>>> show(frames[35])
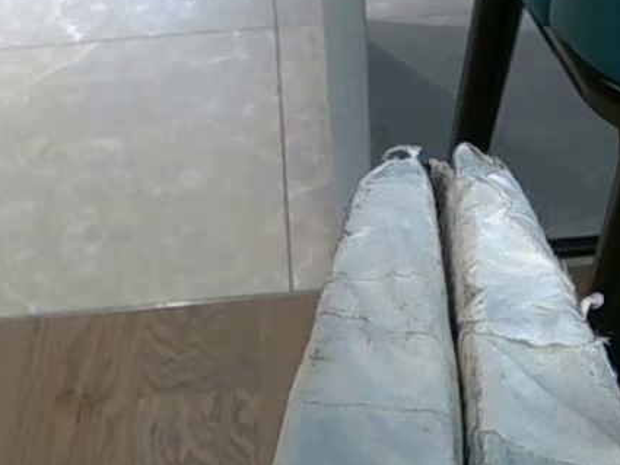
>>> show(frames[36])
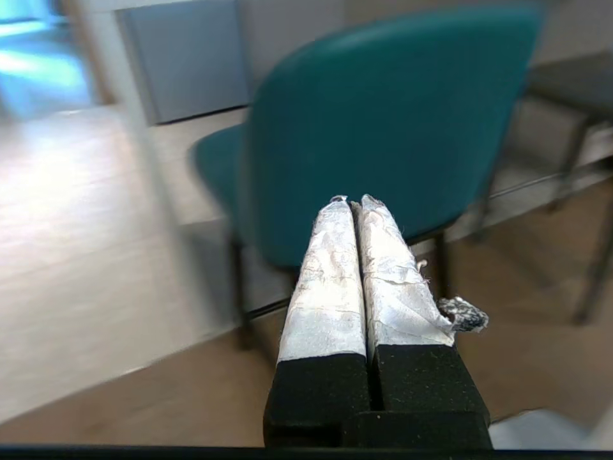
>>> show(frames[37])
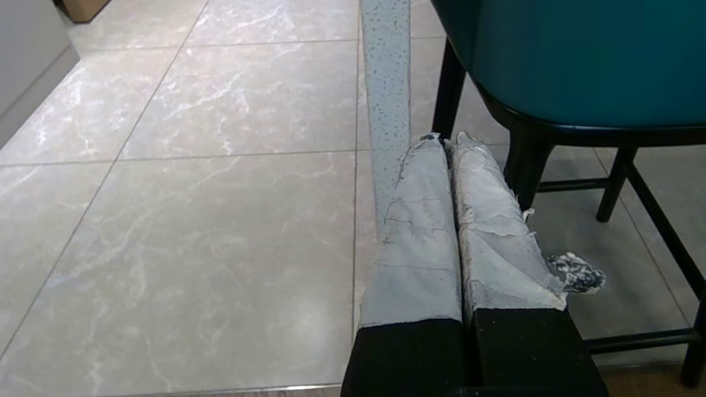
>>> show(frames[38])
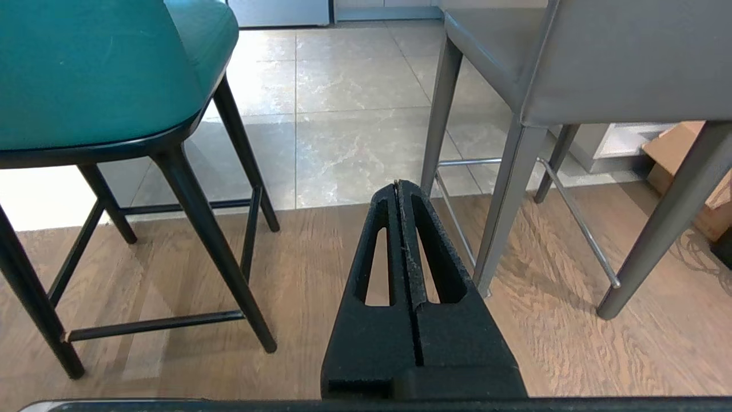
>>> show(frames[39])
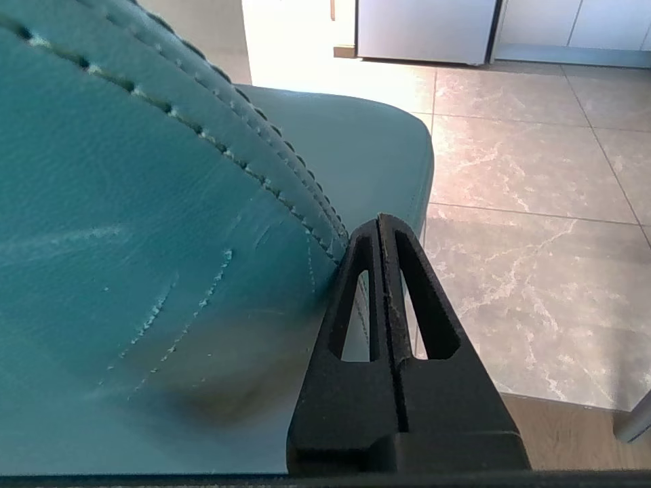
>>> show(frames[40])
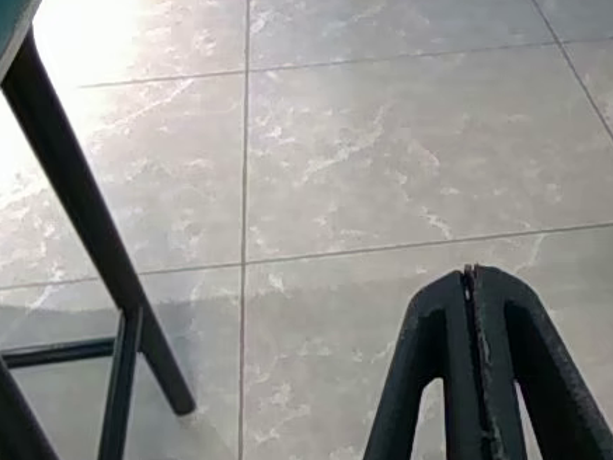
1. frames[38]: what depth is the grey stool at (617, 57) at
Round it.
Somewhere near 0.4 meters.
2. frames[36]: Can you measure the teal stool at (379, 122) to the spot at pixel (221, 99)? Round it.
Straight line: 2.3 meters.
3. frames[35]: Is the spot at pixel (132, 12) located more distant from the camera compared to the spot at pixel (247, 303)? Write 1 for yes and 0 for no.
1
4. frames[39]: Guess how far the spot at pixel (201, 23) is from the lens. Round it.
I'd say 0.9 meters.
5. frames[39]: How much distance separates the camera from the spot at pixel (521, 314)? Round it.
1.0 meters from the camera.
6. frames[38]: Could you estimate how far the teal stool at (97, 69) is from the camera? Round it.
0.4 meters from the camera.
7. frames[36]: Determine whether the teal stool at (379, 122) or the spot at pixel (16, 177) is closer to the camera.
The teal stool at (379, 122), by the look of it.
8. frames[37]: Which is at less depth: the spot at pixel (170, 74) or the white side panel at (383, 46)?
The white side panel at (383, 46) sits closer.
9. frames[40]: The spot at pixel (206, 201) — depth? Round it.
It's 1.4 meters away.
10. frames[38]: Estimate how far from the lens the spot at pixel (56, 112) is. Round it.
Depth: 0.4 meters.
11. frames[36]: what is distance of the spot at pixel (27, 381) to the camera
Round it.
I'd estimate 1.1 meters.
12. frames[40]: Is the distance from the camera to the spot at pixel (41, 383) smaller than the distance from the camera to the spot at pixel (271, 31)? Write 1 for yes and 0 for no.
1
